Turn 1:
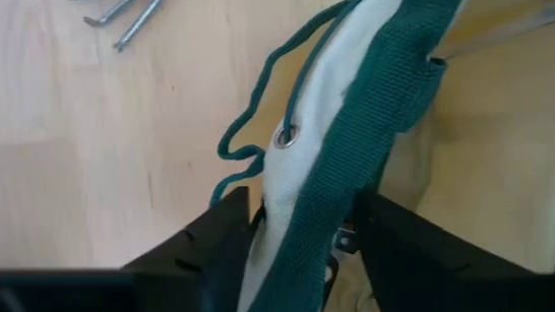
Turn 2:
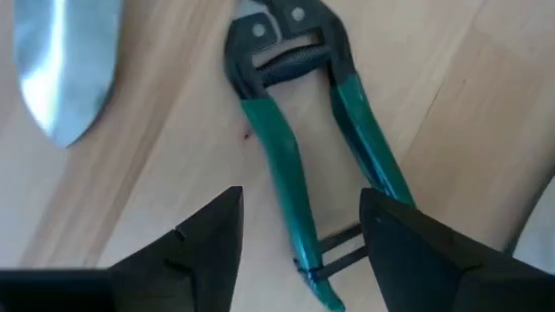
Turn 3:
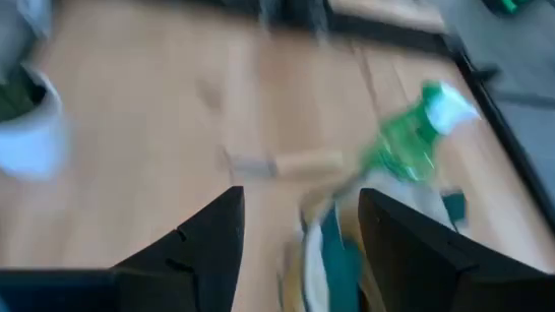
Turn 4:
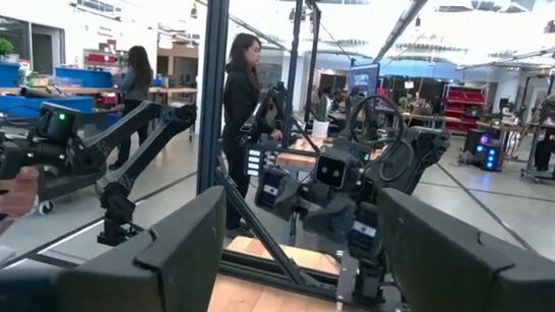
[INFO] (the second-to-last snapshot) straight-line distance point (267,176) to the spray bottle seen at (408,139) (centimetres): 17.6
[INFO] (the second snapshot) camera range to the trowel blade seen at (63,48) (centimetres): 10.2
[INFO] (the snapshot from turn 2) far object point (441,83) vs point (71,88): point (441,83)
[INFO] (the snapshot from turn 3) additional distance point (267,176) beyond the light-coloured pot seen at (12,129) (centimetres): 13.0
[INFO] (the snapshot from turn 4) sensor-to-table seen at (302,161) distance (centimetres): 191.1
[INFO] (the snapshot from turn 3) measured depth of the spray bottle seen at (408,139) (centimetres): 39.6
